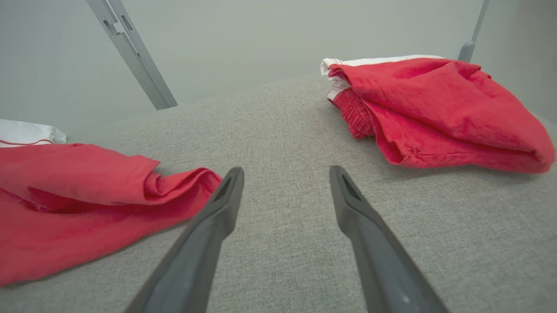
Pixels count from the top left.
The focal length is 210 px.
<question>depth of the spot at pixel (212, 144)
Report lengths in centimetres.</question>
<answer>The depth is 26.0 cm.</answer>
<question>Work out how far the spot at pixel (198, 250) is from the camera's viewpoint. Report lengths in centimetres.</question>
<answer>Roughly 6.7 cm from the viewpoint.</answer>
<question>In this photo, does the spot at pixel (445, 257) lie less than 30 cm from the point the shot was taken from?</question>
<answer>yes</answer>
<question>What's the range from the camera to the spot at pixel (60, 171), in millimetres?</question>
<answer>163 mm.</answer>
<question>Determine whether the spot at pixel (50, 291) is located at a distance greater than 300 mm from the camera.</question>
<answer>no</answer>
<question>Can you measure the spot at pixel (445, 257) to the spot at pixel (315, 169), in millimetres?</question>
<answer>Close to 113 mm.</answer>
